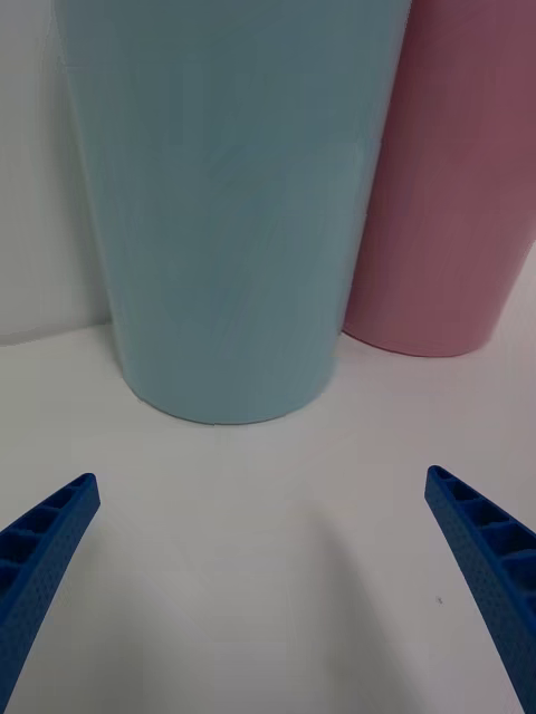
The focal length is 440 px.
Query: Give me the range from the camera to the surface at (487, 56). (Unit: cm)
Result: ~21.6 centimeters
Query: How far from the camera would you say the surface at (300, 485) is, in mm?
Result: ~228 millimeters
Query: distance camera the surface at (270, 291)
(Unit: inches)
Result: ~8.2 inches
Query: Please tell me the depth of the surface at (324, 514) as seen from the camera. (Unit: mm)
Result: ~213 millimeters
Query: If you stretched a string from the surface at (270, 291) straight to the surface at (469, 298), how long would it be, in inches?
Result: ~6.5 inches
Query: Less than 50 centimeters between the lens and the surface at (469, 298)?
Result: yes
